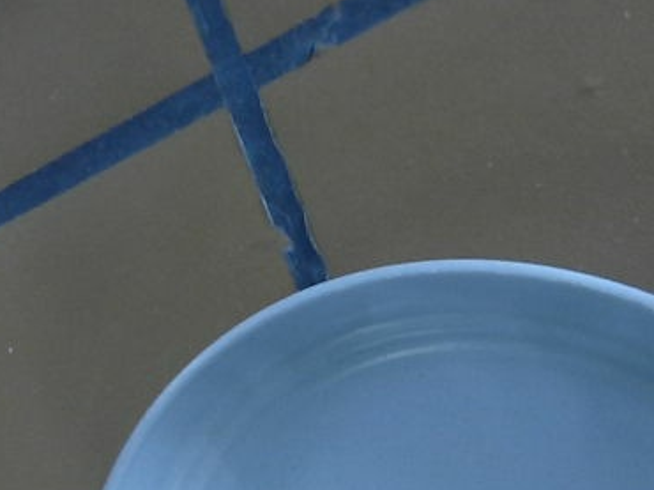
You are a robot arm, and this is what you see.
camera range gap the spot at pixel (75,317) over the spot at pixel (347,464):
0.035 metres
camera depth of the spot at pixel (71,289):
0.235 metres
direct distance the spot at pixel (538,191)–the spot at pixel (75,317):
0.134 metres
the spot at pixel (543,112) z distance from camera:
0.186 metres
range to the spot at pixel (538,191):
0.187 metres
estimated depth of the plate located at (488,462):
0.188 metres
the spot at pixel (119,110) camera depth:
0.229 metres
the spot at pixel (343,48) distance to camera:
0.204 metres
